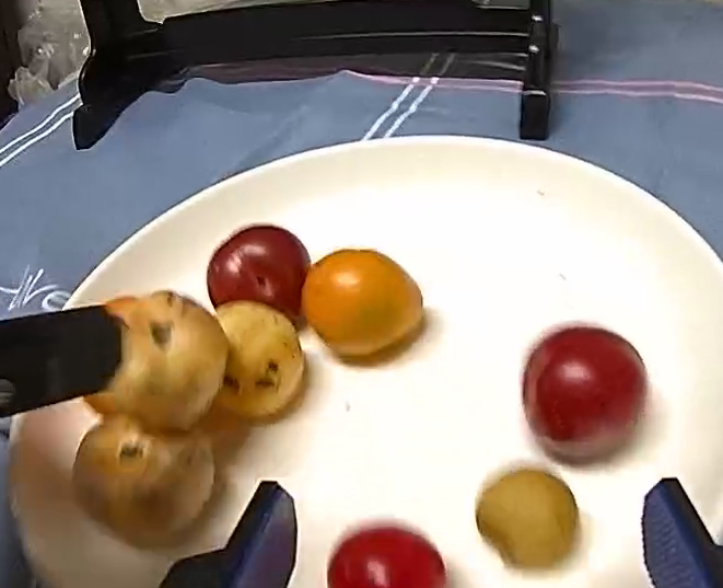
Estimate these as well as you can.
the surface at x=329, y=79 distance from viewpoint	47.3 cm
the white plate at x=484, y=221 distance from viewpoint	28.6 cm
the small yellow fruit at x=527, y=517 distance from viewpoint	16.1 cm
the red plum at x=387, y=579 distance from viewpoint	15.1 cm
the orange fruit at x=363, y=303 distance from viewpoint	23.1 cm
